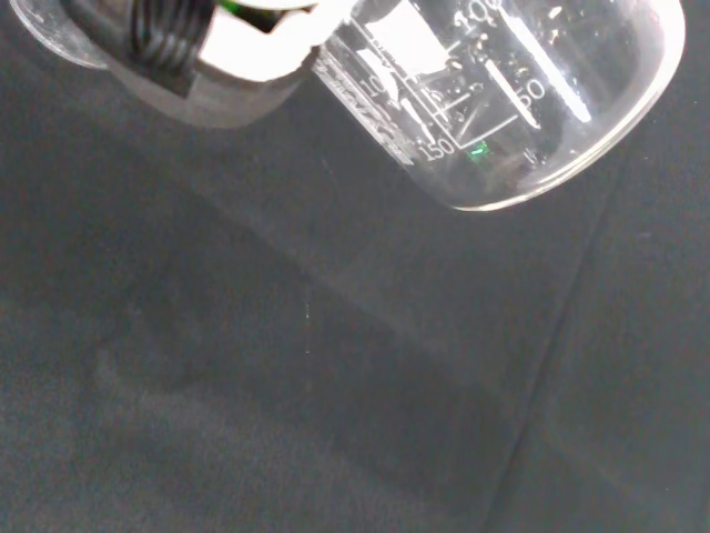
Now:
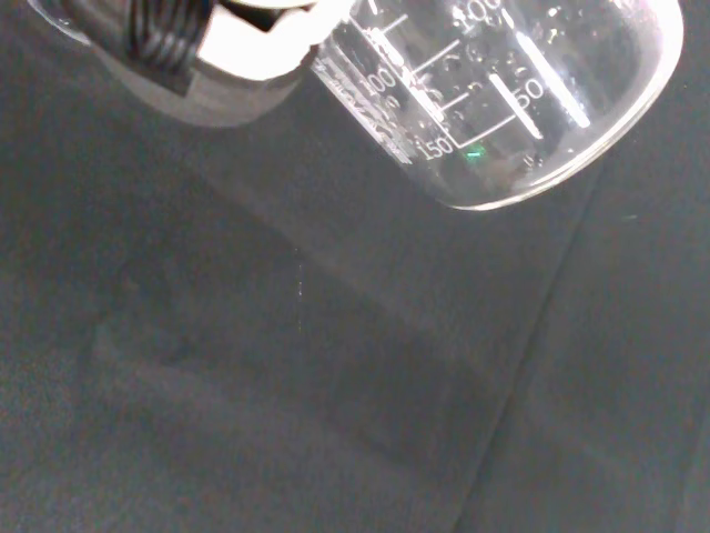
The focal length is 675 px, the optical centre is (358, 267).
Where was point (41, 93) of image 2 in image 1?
[42, 116]
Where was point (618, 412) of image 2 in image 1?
[636, 435]
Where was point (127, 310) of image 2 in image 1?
[129, 336]
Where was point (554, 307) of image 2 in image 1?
[568, 327]
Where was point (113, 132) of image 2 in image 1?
[116, 155]
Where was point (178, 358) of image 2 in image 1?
[182, 384]
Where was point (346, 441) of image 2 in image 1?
[356, 469]
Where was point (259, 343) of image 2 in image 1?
[265, 368]
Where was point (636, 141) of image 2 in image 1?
[648, 158]
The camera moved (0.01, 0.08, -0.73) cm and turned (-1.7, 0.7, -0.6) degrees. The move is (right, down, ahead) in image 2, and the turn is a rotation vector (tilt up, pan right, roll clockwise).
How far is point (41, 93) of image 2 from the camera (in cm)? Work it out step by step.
Same point in image 1: (42, 116)
Lens distortion: small
Without the rotation = (42, 116) rotated by (1.7, -0.7, 0.6) degrees = (31, 90)
Parallax in x = 31 − 41 = -10 px
Pixels from centre = 31 − 358 = -327 px
Depth = (focal length × move right − pixels from centre × move ahead) / parallax = (675 × 0.01 − (-327) × (-0.73)) / (-10) = (6.75 − 238.71) / (-10) = -231.96 / (-10) = 23.2 cm
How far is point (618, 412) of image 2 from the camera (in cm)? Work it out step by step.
Same point in image 1: (636, 435)
Lens distortion: small
Without the rotation = (636, 435) rotated by (1.7, -0.7, 0.6) degrees = (623, 416)
Parallax in x = 623 − 618 = 5 px, too small to triangulate
Estimated depth ≈ 46.0 cm
